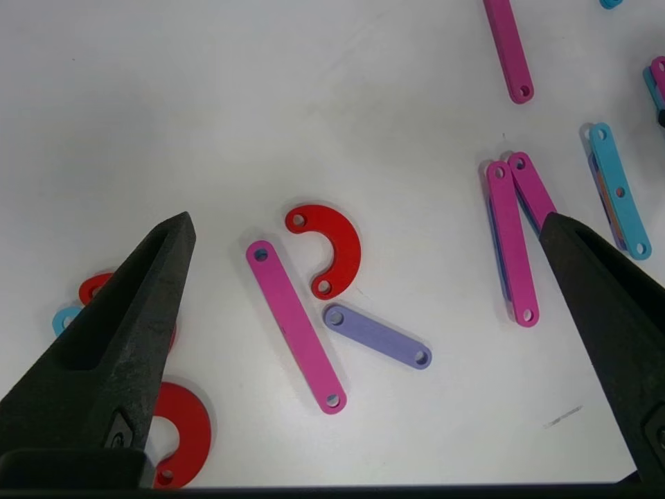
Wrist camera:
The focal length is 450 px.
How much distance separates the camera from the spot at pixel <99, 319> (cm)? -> Depth: 8.7cm.
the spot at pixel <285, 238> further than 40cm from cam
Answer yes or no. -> No
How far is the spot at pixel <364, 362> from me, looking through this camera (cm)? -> Its depth is about 32.6cm.
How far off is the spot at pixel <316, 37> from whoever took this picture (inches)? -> Close to 12.9in.
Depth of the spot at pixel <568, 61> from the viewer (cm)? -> Somewhere near 37.1cm.
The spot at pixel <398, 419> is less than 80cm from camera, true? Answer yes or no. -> Yes
